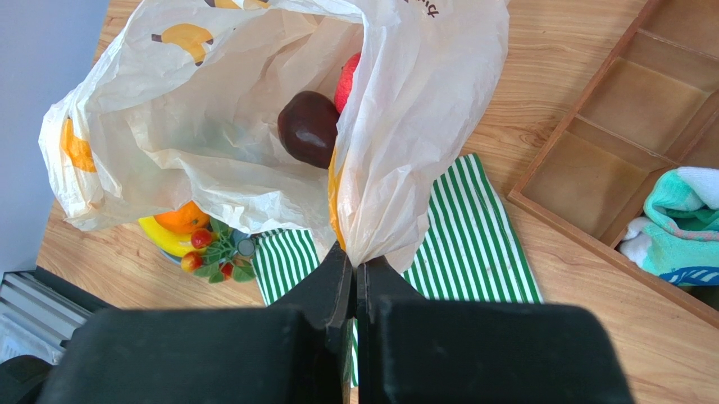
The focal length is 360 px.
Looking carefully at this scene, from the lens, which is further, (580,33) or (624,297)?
(580,33)

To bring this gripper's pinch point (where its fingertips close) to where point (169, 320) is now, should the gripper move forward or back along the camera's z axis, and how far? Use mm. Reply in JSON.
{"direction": "back", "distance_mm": 116}

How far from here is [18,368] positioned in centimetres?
39.8

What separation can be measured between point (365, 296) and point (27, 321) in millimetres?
765

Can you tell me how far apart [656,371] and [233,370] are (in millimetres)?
414

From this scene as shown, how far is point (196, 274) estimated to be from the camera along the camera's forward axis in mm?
441

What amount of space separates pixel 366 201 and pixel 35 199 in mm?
749

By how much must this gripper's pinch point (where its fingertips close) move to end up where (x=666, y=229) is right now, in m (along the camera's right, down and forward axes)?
(0.220, 0.003, 0.103)

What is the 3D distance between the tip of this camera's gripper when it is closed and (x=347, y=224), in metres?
0.040

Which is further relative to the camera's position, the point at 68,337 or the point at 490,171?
the point at 68,337

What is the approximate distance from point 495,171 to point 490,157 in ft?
0.049

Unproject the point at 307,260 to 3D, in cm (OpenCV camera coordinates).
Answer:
(-5.6, 7.0, 42.6)

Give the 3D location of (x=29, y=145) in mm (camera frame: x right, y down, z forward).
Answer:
(-533, -91, 587)

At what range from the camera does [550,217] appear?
1.018 feet

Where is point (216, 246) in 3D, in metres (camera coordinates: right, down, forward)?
(-0.169, 0.055, 0.440)

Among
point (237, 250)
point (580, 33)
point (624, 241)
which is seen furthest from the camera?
point (237, 250)

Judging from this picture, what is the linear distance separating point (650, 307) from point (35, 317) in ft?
2.752

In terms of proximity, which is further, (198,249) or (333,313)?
(198,249)

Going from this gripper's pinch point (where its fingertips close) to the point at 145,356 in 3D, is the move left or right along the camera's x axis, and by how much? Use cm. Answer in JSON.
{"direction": "left", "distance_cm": 1.8}

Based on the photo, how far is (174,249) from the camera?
0.455m

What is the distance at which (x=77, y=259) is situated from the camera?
57.4 cm

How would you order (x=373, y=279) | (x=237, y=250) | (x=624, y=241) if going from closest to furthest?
(x=373, y=279)
(x=624, y=241)
(x=237, y=250)

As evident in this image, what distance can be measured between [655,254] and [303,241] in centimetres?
32.2

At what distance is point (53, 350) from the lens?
0.565 metres

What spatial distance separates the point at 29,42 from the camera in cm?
55.1

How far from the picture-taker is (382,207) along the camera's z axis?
0.370 ft

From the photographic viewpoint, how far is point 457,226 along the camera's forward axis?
37.0 centimetres
